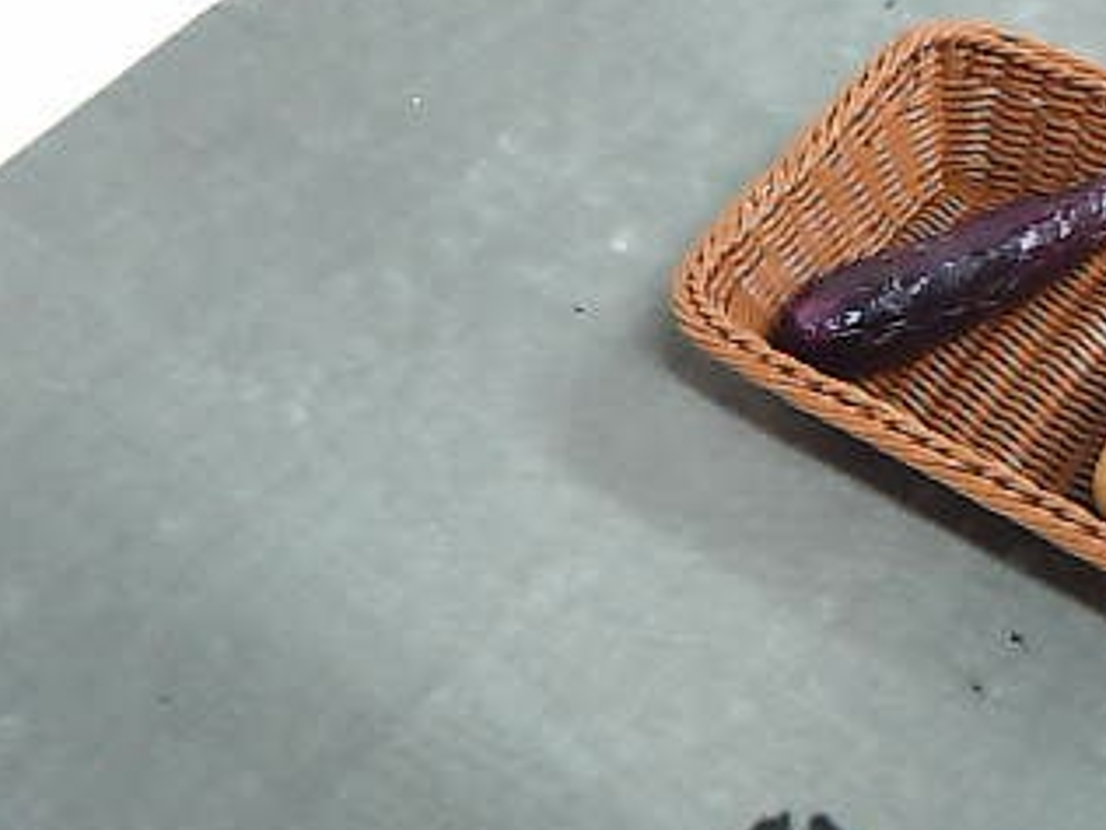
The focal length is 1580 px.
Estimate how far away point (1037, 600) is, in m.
0.576
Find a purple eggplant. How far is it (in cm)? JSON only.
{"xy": [880, 309], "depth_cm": 59.9}
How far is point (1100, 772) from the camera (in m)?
0.538
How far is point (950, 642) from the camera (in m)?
0.571
